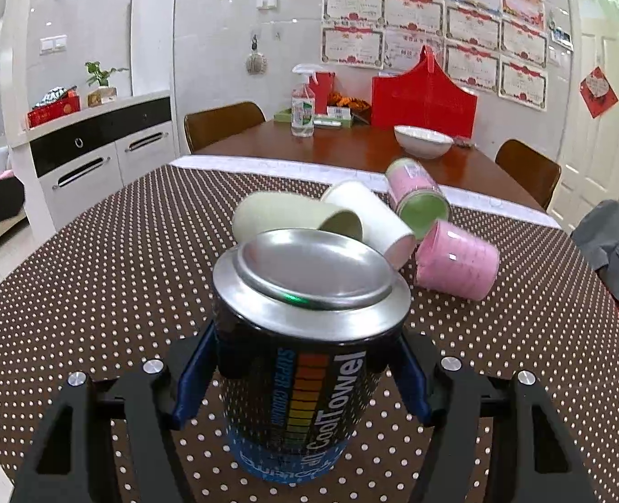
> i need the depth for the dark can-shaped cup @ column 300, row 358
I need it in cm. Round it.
I'd estimate 7 cm.
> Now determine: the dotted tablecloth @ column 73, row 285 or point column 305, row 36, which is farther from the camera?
That's point column 305, row 36.
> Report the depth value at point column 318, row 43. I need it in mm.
Maybe 1003 mm.
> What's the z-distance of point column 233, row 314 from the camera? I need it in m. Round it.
0.07 m or so.
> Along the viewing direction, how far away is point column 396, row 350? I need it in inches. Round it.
It's roughly 4 in from the lens.
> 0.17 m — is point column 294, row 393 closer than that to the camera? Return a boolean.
True
